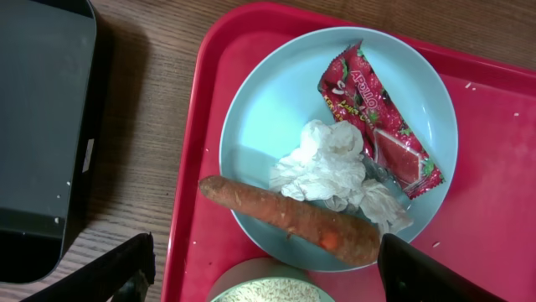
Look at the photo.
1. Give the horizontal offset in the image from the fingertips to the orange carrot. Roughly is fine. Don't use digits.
right five centimetres
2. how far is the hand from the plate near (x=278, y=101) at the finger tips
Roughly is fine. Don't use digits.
thirteen centimetres
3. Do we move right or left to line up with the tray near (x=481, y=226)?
right
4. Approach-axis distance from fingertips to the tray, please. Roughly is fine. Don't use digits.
twelve centimetres
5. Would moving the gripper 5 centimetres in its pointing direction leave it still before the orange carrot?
yep
